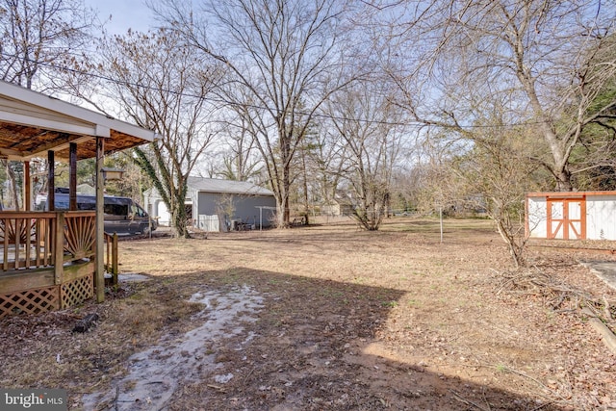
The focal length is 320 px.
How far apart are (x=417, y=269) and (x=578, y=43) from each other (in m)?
5.26

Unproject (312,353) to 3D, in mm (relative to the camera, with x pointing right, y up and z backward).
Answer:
(46, -1569, -3355)

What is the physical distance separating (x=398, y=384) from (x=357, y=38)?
14.7 ft

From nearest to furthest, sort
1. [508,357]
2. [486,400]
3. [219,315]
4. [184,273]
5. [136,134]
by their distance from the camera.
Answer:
[486,400], [508,357], [219,315], [136,134], [184,273]

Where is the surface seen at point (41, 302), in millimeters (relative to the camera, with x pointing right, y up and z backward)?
(-3722, -1360, -4434)

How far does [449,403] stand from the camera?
2.46 m

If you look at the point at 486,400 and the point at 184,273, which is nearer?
the point at 486,400

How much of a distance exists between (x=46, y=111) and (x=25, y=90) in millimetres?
353

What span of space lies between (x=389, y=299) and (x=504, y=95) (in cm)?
707

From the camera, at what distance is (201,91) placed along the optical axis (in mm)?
14836

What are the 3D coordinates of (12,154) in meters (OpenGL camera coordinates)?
(-6.67, 1.15, -7.17)

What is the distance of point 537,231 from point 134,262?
14.7m

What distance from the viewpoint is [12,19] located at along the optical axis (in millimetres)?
10359

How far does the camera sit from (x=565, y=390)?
259cm

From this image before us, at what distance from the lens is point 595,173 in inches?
571

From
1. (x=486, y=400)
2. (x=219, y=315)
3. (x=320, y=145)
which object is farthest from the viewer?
(x=320, y=145)

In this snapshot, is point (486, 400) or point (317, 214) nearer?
point (486, 400)

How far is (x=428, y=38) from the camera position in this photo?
13.4ft

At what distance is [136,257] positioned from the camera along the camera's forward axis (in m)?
9.55

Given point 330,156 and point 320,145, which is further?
point 320,145

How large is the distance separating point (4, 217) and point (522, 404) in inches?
241

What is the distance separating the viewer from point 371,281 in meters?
6.64

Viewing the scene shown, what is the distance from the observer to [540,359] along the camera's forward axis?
3.16 m
